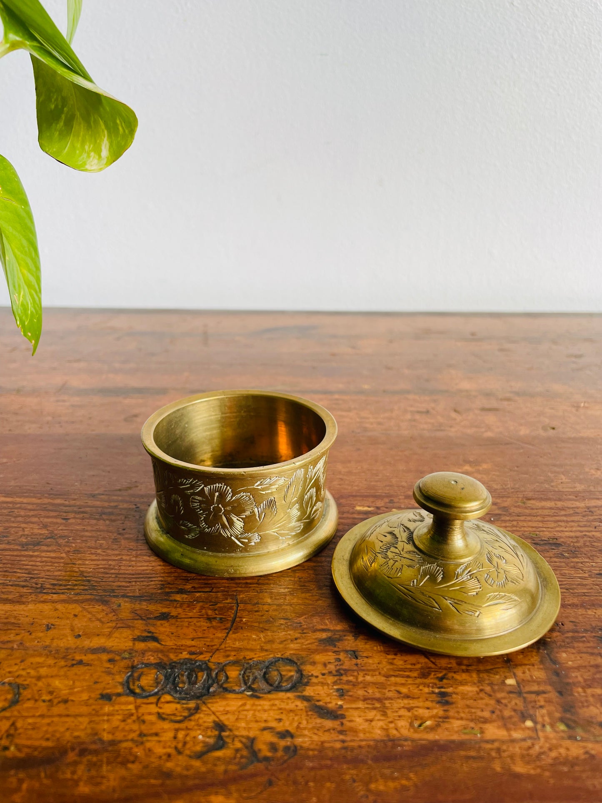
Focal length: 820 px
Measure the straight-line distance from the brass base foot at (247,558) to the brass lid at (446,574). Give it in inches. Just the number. 3.1
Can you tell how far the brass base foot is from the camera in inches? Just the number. 12.9
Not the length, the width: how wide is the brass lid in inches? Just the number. 3.3
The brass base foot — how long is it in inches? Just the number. 2.8
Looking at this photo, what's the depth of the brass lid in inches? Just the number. 11.7
